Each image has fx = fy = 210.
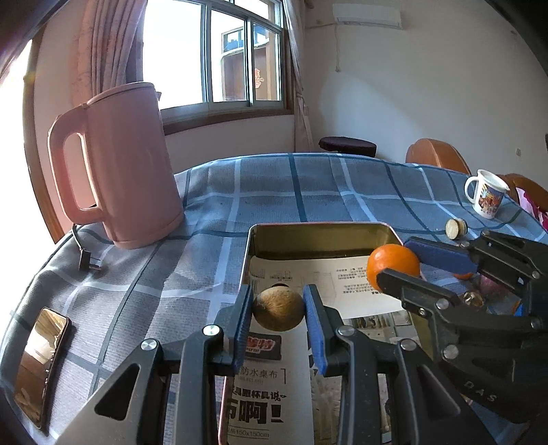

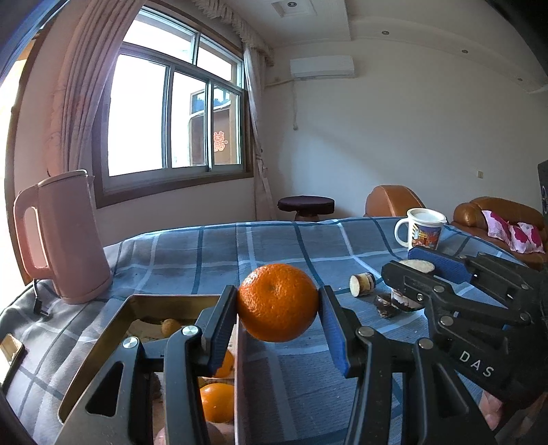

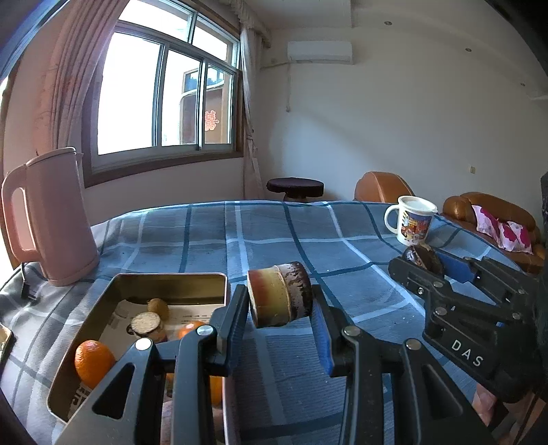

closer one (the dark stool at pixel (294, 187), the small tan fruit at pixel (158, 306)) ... the small tan fruit
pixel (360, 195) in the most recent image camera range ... 1860mm
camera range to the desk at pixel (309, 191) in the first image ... 353mm
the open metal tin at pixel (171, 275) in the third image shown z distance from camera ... 219mm
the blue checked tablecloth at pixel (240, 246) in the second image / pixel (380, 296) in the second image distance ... 276mm
